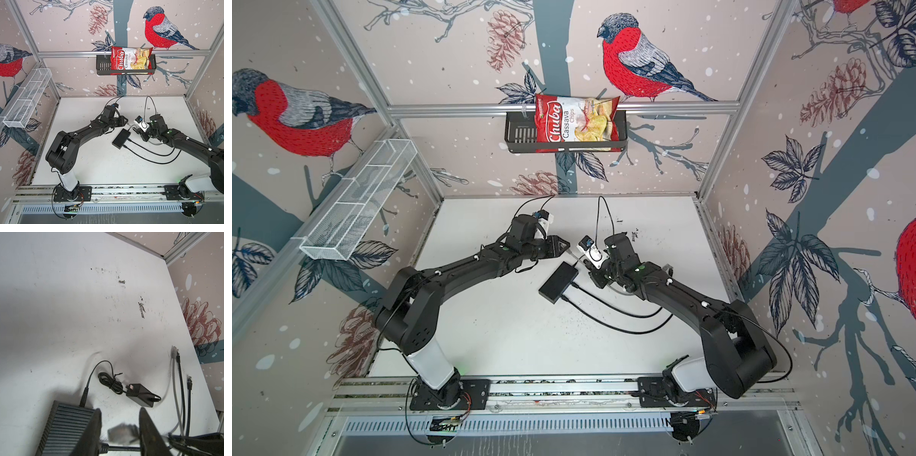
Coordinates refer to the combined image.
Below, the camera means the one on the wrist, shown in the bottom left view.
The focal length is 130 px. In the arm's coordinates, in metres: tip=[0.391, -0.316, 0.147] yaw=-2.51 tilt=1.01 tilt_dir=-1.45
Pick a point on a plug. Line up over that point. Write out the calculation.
Plug: pixel (121, 431)
Where the gripper would land: (70, 405)
Gap right in the picture ≈ 0.112 m
Gap up in the picture ≈ -0.051 m
Picture right, in the arm's axes = (cos(yaw), sin(yaw)) = (cos(-2.51), sin(-2.51)) = (-0.807, -0.590)
Picture up, in the arm's axes = (-sin(yaw), cos(yaw)) = (0.590, -0.807)
Move = gap right * picture right + gap up * picture up = 0.112 * (-0.807, -0.590) + (-0.051) * (0.590, -0.807) = (-0.120, -0.025) m
Goal = tip + move = (0.391, -0.316) + (-0.120, -0.025) = (0.271, -0.341) m
Length of the move = sqrt((-0.120)^2 + (-0.025)^2) = 0.123 m
Lined up before the move (within 0.02 m)? 0.123 >= 0.02, so no
